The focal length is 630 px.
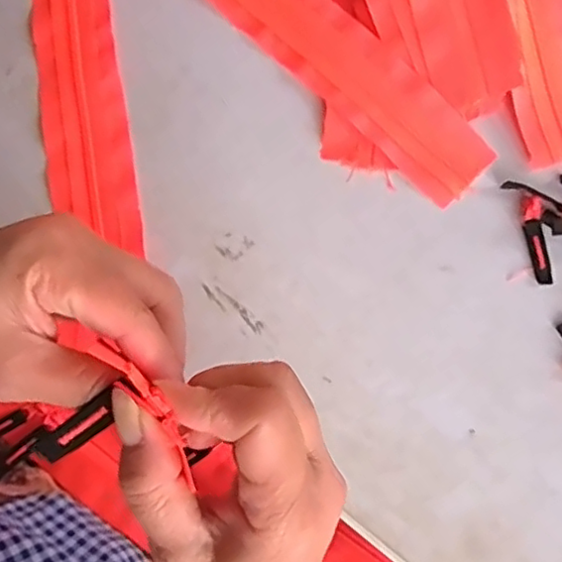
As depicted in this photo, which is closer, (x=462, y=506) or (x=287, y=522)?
(x=287, y=522)

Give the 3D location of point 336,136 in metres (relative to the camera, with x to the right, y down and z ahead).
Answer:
(0.040, -0.106, 0.472)

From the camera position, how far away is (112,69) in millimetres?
479

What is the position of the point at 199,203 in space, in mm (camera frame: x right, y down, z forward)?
(-60, -56, 459)

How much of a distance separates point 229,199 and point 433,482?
241 millimetres

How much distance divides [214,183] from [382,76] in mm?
148

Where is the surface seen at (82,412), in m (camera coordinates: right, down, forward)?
(-0.072, 0.048, 0.223)

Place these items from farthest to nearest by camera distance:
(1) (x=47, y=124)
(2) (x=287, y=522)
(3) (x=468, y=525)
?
(1) (x=47, y=124) > (3) (x=468, y=525) > (2) (x=287, y=522)

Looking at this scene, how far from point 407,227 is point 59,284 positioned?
0.30 m

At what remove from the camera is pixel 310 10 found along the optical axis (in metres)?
0.49

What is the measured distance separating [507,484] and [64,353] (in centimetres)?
31.2

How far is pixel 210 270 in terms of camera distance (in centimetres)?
44.2

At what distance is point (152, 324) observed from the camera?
0.730 feet

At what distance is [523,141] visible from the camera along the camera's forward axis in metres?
0.47

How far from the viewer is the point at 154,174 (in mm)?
464

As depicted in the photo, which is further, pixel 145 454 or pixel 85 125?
pixel 85 125

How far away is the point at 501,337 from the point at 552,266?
0.06 meters

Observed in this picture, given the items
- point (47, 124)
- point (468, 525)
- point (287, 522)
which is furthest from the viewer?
point (47, 124)

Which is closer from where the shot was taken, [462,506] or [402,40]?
[462,506]

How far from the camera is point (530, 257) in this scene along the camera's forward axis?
0.45 meters

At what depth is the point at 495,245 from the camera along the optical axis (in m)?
0.46

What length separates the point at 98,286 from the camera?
0.21m

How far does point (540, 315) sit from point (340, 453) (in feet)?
0.55
